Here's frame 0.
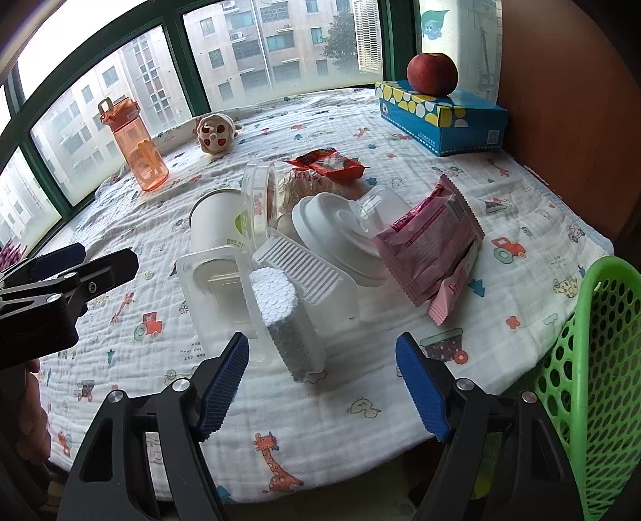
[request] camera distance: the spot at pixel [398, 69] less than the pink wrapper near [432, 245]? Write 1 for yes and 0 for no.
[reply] 0
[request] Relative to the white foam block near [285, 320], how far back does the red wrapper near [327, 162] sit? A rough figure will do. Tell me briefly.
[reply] Something like 166 millimeters.
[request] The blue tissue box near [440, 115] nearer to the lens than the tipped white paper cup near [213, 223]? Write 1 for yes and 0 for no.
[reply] 0
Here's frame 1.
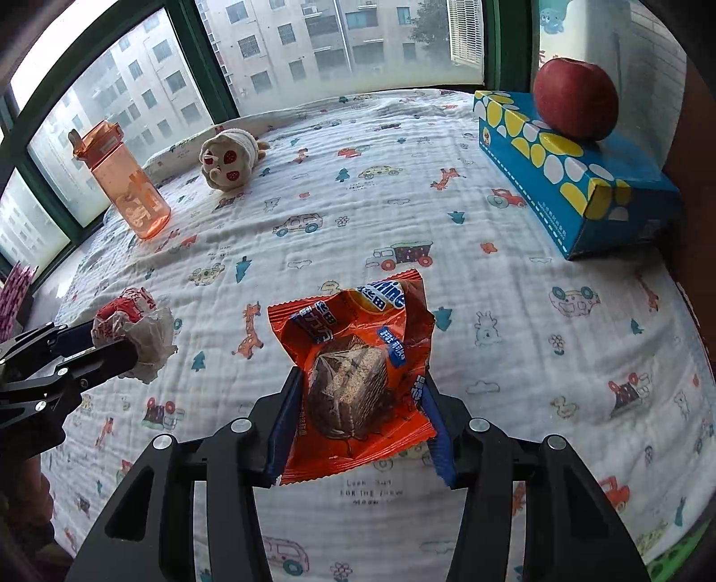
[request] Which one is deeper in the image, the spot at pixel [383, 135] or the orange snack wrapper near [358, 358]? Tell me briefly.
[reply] That's the spot at pixel [383, 135].
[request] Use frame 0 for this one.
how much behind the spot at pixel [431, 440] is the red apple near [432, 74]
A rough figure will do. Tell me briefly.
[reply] Close to 130 millimeters.
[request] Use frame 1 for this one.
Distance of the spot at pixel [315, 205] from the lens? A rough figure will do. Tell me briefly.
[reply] The camera is 282 millimeters from the spot at pixel [315, 205].
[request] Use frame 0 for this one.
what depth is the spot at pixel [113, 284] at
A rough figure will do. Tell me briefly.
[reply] 96 millimeters from the camera.
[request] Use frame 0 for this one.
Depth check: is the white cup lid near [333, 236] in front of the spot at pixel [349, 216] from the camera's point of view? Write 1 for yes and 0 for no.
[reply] 1
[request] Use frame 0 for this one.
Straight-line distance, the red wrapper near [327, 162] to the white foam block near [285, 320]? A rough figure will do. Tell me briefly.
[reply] roughly 231 millimeters
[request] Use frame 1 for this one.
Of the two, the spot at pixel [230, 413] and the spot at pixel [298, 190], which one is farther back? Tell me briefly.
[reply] The spot at pixel [298, 190] is more distant.
